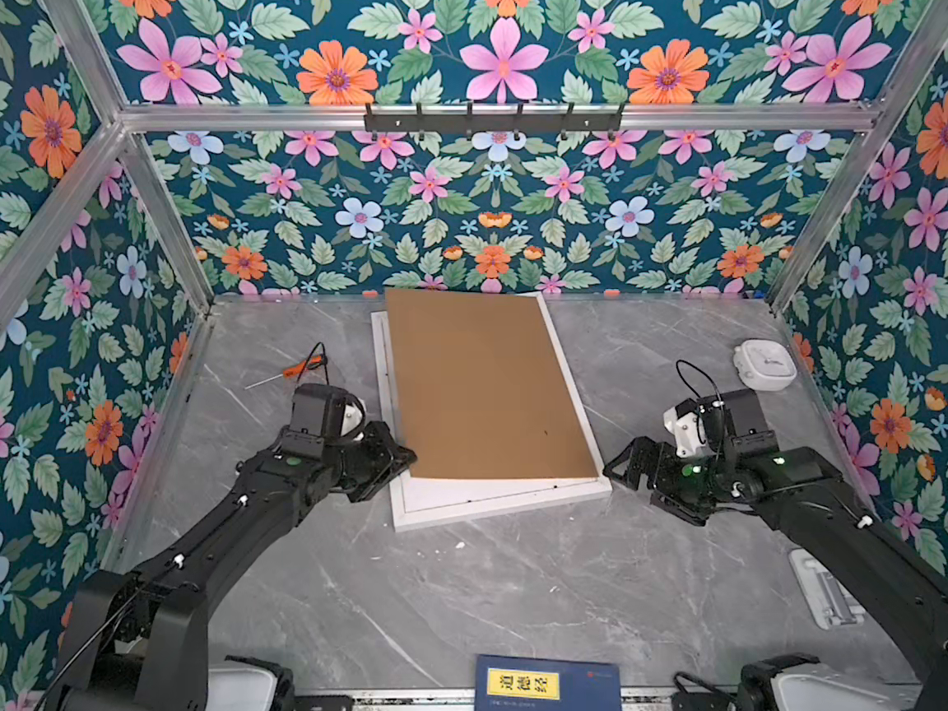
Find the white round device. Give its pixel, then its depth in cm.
(762, 365), 107.4 cm
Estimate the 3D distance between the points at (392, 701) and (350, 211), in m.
0.790
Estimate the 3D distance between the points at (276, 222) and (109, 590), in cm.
80.5
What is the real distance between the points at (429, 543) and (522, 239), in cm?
58.4
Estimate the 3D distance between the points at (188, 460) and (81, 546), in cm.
18.9
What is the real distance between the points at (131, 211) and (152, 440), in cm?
39.9
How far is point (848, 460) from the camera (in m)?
1.049
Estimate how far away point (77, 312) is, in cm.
88.5
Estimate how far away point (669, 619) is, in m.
0.838
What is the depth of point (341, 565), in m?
0.894
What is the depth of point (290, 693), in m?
0.677
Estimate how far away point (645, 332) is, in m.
1.168
